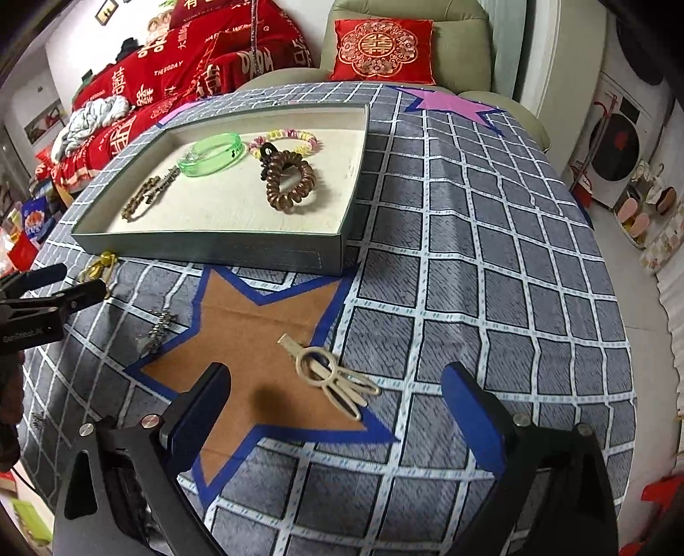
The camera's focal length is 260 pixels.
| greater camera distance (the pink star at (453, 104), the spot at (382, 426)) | The pink star at (453, 104) |
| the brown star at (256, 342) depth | 13.8 centimetres |
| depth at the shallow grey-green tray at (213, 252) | 15.4 centimetres |
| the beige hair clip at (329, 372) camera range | 12.6 centimetres |
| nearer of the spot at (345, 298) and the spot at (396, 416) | The spot at (396, 416) |
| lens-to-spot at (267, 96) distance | 38.2 centimetres |
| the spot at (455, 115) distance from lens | 30.7 centimetres |
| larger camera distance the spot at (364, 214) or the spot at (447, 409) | The spot at (364, 214) |
